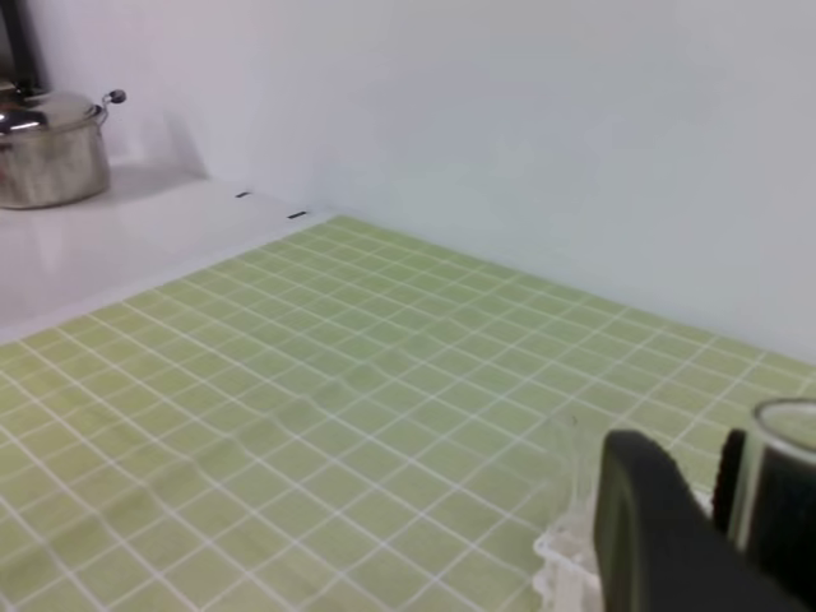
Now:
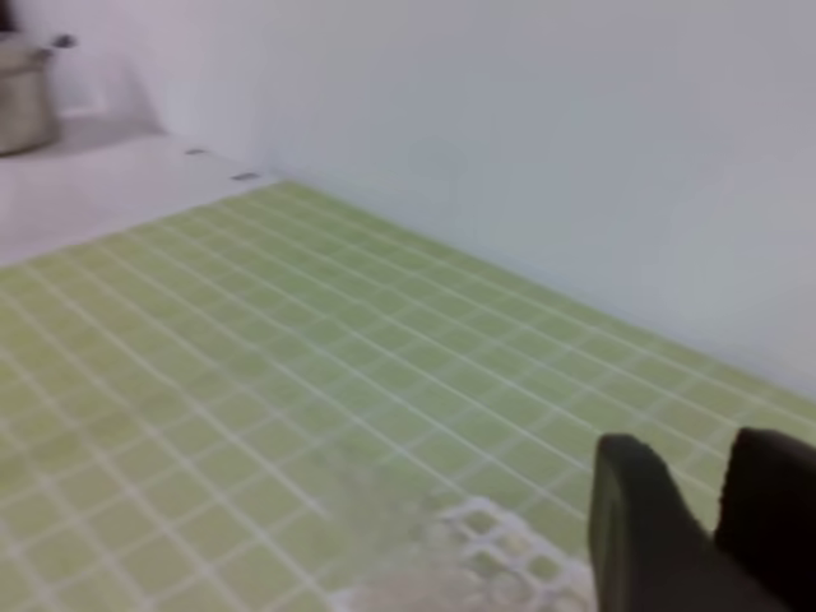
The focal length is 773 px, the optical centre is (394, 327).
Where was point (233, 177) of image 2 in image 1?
[289, 216]
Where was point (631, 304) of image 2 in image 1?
[686, 308]
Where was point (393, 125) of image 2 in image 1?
[450, 162]
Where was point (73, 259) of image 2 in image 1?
[168, 295]
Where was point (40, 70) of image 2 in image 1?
[93, 124]
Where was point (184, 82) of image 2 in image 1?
[230, 130]
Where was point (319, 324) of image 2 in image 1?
[412, 340]
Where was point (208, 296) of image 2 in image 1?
[304, 321]
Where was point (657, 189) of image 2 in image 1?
[708, 207]
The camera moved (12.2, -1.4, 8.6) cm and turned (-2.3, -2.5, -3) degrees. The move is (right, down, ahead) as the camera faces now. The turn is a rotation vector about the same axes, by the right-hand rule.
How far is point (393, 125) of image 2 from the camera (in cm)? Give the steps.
In image 1: (450, 162)
Lens distortion: small
With the camera's turn undone = (450, 162) rotated by (2.3, 2.5, 3) degrees = (494, 133)
Parallax in x = 494 - 393 = 101 px
Pixels from centre = 494 - 394 = 100 px
Depth = (focal length * move right - pixels from centre * move ahead) / parallax = (773 * 12.2 - 100 * 8.6) / 101 = (9430.6 - 860) / 101 = 8570.6 / 101 = 84.9 cm
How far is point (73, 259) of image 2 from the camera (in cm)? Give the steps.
In image 1: (168, 295)
Lens distortion: small
With the camera's turn undone = (168, 295) rotated by (2.3, 2.5, 3) degrees = (206, 254)
Parallax in x = 206 - 73 = 133 px
Pixels from centre = 206 - 394 = -188 px
Depth = (focal length * move right - pixels from centre * move ahead) / parallax = (773 * 12.2 - (-188) * 8.6) / 133 = (9430.6 - (-1616.8)) / 133 = 11047.4 / 133 = 83.1 cm
